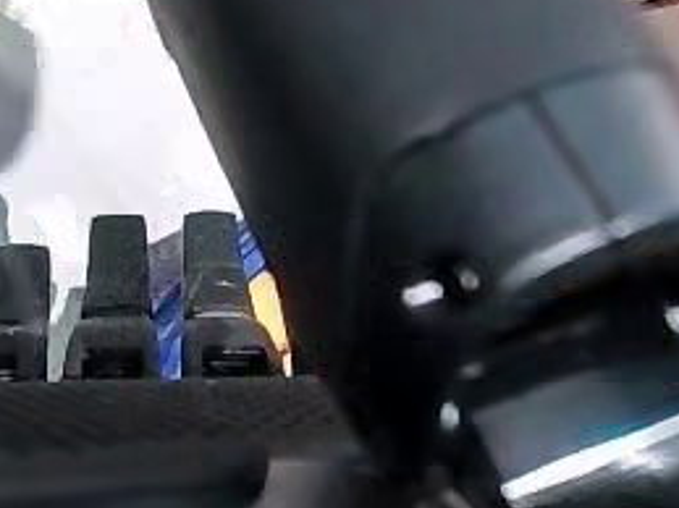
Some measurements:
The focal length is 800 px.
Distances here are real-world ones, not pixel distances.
Query: Tell me how far it is between the point at (51, 176) and the point at (488, 108).
Result: 58.7 centimeters
Query: Judging from the image, how far is the point at (580, 386) from the point at (669, 441)?
Result: 0.7 centimeters
Query: Which is further off, the point at (276, 155) or the point at (51, 176)?
Result: the point at (51, 176)
Query: What's the depth of the point at (488, 108) in this frame?
Result: 5.4 centimeters
Query: Between the point at (609, 490) and the point at (559, 145), what's the distance?
Result: 2.5 centimeters
Query: Guess how far the point at (559, 145) is from the lens.
Result: 5.4 centimeters
Query: How far is the point at (609, 490) from me, looking through this camera?
Result: 6.1 centimeters
